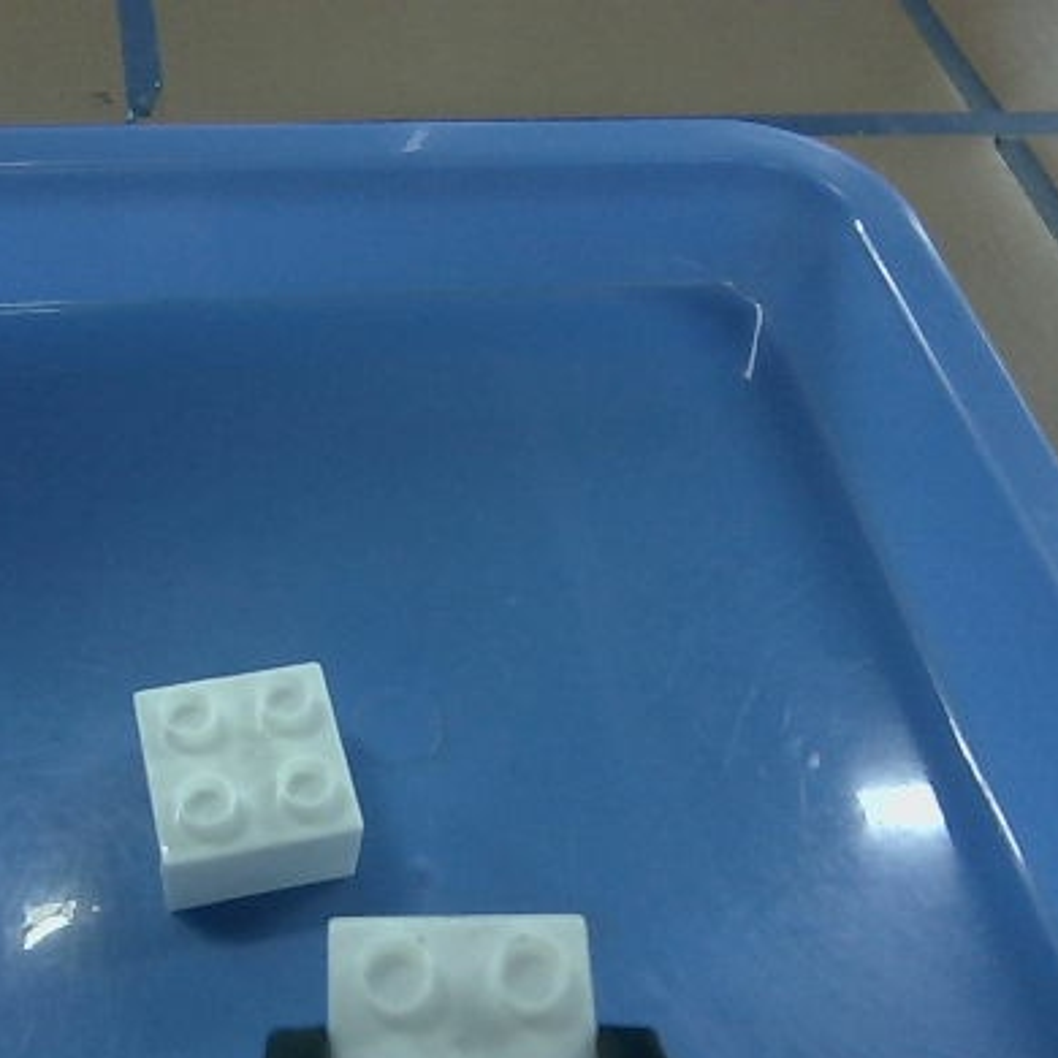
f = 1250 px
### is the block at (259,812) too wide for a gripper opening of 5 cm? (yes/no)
No

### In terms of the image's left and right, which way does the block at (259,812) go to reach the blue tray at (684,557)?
right

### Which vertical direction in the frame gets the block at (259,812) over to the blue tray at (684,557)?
up

